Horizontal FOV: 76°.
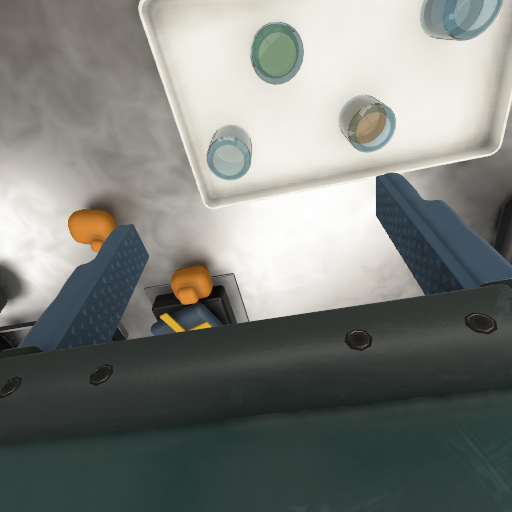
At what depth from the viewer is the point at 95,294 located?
115mm

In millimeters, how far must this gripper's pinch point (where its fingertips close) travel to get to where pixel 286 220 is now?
398

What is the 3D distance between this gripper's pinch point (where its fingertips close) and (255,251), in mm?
429

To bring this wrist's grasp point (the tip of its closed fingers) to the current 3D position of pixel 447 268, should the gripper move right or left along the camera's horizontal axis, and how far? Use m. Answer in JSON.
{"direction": "right", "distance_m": 0.052}

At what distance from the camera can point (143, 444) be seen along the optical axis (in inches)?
2.00

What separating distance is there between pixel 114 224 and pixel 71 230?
0.063 m

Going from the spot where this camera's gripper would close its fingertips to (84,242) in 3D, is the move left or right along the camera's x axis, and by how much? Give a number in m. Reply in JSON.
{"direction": "left", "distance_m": 0.272}

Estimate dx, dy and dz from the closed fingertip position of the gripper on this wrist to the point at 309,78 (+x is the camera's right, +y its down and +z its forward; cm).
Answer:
(7.0, -21.1, 26.5)

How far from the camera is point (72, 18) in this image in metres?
0.385

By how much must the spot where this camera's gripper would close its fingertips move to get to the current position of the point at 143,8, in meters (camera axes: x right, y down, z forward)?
(-0.122, -0.255, 0.205)

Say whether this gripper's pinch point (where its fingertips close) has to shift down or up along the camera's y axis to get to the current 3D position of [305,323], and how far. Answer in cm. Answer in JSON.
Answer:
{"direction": "down", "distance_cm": 3.0}

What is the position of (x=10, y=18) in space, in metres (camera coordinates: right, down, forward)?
(-0.291, -0.281, 0.385)

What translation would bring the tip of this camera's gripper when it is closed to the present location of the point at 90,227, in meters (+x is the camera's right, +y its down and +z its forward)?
(-0.254, -0.027, 0.349)

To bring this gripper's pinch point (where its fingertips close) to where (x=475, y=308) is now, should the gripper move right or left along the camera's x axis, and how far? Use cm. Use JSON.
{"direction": "right", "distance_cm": 4.1}

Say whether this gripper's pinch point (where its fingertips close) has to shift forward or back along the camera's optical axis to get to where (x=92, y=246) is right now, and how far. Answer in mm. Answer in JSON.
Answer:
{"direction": "forward", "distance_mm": 351}

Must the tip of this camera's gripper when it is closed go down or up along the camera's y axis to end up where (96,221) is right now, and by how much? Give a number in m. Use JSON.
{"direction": "up", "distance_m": 0.036}

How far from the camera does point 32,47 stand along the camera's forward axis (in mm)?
401

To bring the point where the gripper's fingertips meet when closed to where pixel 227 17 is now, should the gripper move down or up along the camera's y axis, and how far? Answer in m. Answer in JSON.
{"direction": "up", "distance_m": 0.262}

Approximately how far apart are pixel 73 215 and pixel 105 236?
56mm

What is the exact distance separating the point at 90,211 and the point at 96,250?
62mm
